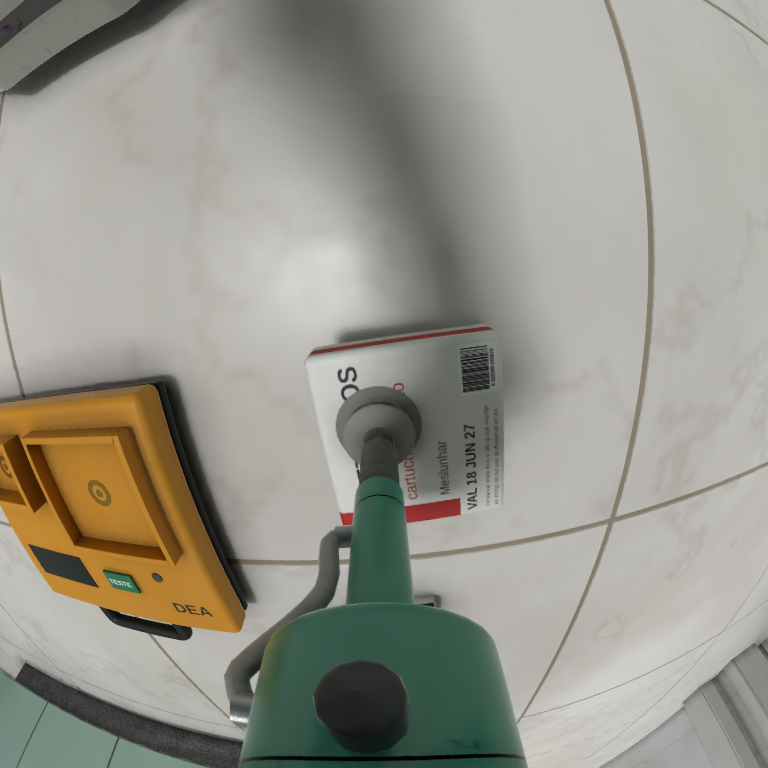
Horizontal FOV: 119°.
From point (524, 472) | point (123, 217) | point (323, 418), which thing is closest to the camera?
point (323, 418)

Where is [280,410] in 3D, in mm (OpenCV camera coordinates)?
(-76, 20, 264)

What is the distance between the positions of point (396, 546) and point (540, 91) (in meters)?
0.294

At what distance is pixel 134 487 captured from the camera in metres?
0.209

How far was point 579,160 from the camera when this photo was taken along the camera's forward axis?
0.680 feet

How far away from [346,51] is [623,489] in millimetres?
443

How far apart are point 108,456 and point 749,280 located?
23.73 inches

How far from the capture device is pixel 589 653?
0.418 metres

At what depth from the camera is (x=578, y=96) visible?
18.9 cm

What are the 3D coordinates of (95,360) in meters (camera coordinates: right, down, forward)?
(-0.245, -0.020, 0.246)

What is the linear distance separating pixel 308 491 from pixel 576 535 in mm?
267

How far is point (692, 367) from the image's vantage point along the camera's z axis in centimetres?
26.2

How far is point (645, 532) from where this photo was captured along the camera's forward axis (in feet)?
1.070

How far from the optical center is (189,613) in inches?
10.98

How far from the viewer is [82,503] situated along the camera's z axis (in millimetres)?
235

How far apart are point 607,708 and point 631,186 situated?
114.0 cm

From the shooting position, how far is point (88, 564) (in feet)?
0.860

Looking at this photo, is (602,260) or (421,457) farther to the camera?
(602,260)

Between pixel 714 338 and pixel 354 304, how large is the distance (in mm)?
339

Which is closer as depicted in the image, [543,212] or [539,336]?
[543,212]

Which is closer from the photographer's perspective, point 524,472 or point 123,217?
point 123,217

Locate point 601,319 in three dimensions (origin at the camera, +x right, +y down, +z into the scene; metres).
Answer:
(0.167, -0.050, 0.247)

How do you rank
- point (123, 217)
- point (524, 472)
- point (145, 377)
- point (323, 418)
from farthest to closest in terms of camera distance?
point (524, 472), point (145, 377), point (123, 217), point (323, 418)
